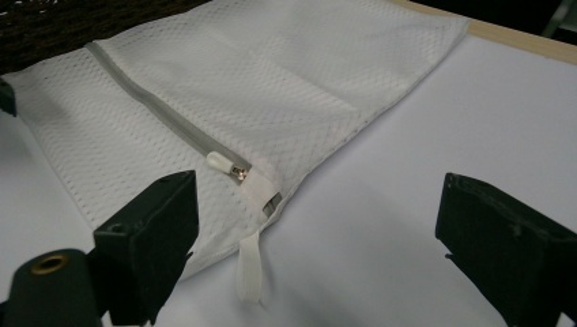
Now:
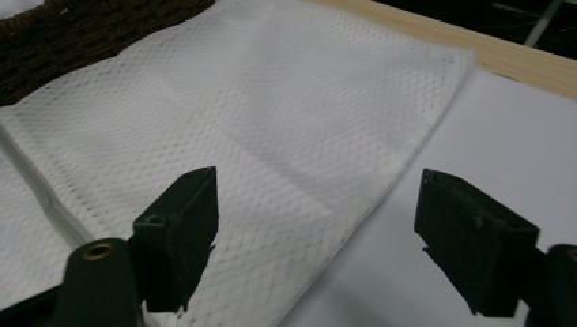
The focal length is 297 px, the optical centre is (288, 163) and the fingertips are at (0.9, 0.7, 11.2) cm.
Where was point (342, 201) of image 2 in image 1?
[365, 104]
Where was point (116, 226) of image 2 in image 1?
[198, 107]
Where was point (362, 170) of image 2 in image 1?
[379, 88]
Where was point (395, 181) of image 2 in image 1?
[404, 95]
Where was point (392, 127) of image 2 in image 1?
[402, 64]
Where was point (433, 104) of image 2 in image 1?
[434, 51]
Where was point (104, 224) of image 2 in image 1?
[188, 106]
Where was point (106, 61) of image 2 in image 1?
[175, 17]
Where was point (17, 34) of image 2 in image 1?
out of view
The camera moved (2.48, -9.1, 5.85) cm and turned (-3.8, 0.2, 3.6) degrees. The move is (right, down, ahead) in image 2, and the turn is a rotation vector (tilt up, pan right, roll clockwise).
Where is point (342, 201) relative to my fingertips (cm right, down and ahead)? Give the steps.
Same point in image 1: (365, 104)
Lens distortion: small
Corrected for the turn = (365, 104) rotated by (3.8, -0.2, -3.6) degrees = (361, 78)
Disparity in y = 78 - 201 = -123 px
Pixels from centre = 78 - 163 = -85 px
Depth = (focal length × move down - pixels from centre × move ahead) / disparity = (297 × (-9.1) - (-85) × 5.85) / (-123) = (-2702.7 - (-497.25)) / (-123) = -2205.45 / (-123) = 17.9 cm
Right of the camera = (x - centre x) × depth / focal length = (342 - 288) × 17.9 / 297 = 3.3 cm
Down from the camera = (y - centre y) × depth / focal length = (201 - 163) × 17.9 / 297 = 2.3 cm
From the fingertips = (right, down, depth) - fingertips = (3.3, 2.3, 17.9) - (0.9, 0.7, 11.2) = (2.4, 1.6, 6.7) cm
Between the fingers? no
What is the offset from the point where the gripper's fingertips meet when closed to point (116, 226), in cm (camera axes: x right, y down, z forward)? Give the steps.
Same point in image 1: (198, 107)
Lens distortion: small
Corrected for the turn = (198, 107) rotated by (3.8, -0.2, -3.6) degrees = (192, 92)
Disparity in y = 92 - 226 = -134 px
Pixels from centre = 92 - 163 = -71 px
Depth = (focal length × move down - pixels from centre × move ahead) / disparity = (297 × (-9.1) - (-71) × 5.85) / (-134) = (-2702.7 - (-415.35)) / (-134) = -2287.35 / (-134) = 17.1 cm
Right of the camera = (x - centre x) × depth / focal length = (116 - 288) × 17.1 / 297 = -9.9 cm
Down from the camera = (y - centre y) × depth / focal length = (226 - 163) × 17.1 / 297 = 3.6 cm
From the fingertips = (right, down, depth) - fingertips = (-9.9, 3.6, 17.1) - (0.9, 0.7, 11.2) = (-10.8, 2.9, 5.9) cm
Between the fingers? no
